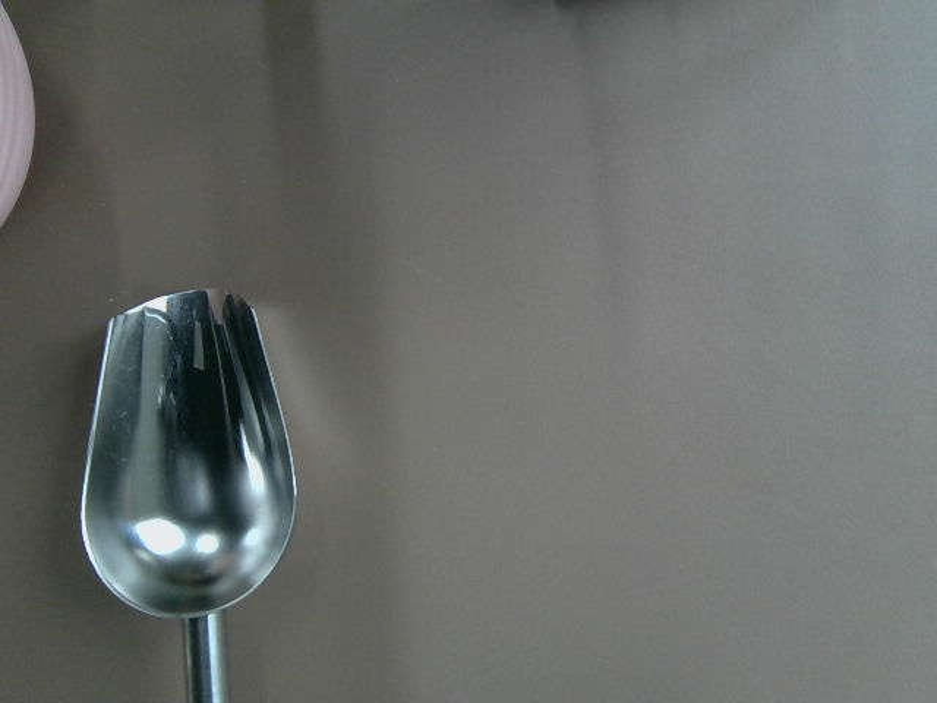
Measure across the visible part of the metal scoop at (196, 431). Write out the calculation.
Real size: about 14.7 cm
Opposite edges: (174, 617), (214, 292)
Size in the image = sqrt((214 - 174)^2 + (617 - 292)^2) = 327 px
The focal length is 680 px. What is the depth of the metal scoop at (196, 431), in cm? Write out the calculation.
Depth = focal length * real size / size in the image = 680 * 14.7 / 327 = 30.6 cm
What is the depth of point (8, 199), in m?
0.293
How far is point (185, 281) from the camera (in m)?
0.332
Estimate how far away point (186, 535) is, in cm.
30.2
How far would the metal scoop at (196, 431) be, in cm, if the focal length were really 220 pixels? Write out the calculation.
Depth = focal length * real size / size in the image = 220 * 14.7 / 327 = 9.9 cm
